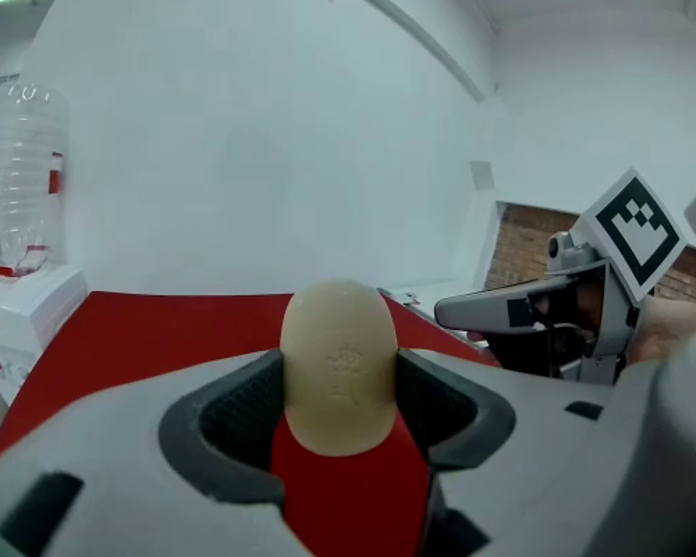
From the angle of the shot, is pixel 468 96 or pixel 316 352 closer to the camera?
pixel 316 352

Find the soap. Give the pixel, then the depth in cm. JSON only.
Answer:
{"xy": [338, 369], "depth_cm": 10.6}

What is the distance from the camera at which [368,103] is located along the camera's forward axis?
67.9 cm

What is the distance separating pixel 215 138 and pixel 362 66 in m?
0.655

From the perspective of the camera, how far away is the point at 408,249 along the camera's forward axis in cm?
112.6

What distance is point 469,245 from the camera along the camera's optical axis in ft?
4.756

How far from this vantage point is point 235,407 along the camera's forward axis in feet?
0.229

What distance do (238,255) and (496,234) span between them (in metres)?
1.763

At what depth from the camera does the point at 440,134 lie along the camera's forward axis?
0.969 m

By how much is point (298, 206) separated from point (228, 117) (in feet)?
1.208

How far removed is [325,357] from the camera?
10.6 cm

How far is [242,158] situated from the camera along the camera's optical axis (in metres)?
0.531

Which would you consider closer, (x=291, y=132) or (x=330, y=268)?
(x=291, y=132)

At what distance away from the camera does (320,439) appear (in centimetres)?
10.9

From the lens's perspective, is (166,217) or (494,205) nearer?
(166,217)

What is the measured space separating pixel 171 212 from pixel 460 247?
1.699 metres

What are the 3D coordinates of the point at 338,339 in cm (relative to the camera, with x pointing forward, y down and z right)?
(10.6, 3.1, -0.4)

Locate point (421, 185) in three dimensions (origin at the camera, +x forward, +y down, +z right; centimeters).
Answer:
(101.0, -48.1, 39.1)
